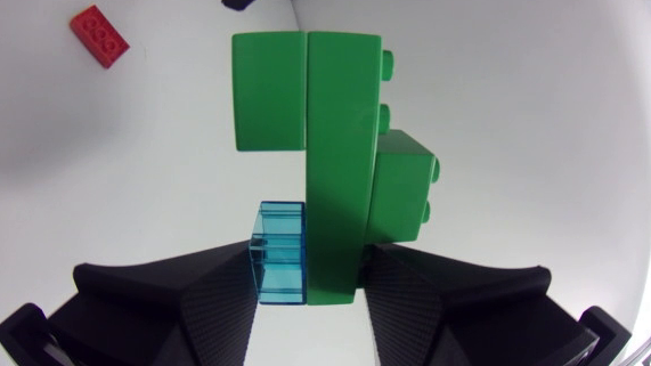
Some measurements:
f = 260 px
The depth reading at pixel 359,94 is 0.08m.
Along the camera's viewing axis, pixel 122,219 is 0.15m out.
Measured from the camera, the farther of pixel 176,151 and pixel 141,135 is pixel 176,151.
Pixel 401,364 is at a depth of 0.07m.
